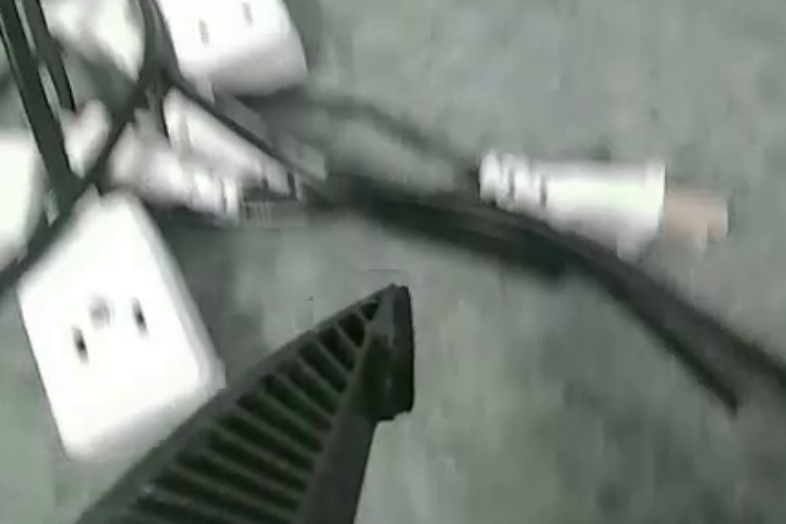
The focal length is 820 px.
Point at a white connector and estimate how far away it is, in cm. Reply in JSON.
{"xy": [612, 204], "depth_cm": 18.5}
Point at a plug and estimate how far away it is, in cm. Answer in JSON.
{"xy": [123, 354], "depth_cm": 16.3}
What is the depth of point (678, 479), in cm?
16.4
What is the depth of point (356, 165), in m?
0.21
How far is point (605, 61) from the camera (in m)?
0.22
